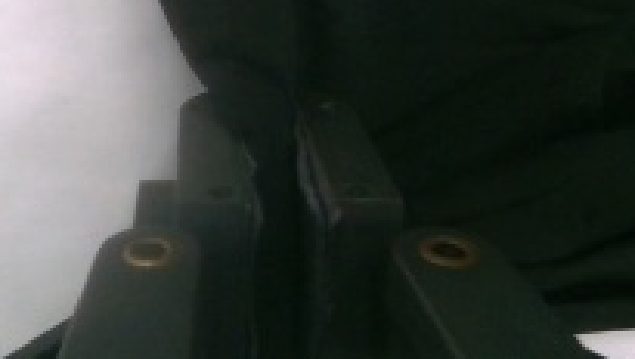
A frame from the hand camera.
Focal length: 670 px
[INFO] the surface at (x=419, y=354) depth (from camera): 0.070m
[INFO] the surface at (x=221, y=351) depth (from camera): 0.084m
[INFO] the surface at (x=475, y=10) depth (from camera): 0.116m
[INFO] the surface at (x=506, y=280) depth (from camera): 0.074m
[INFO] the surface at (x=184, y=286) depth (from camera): 0.067m
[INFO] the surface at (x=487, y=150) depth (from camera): 0.121m
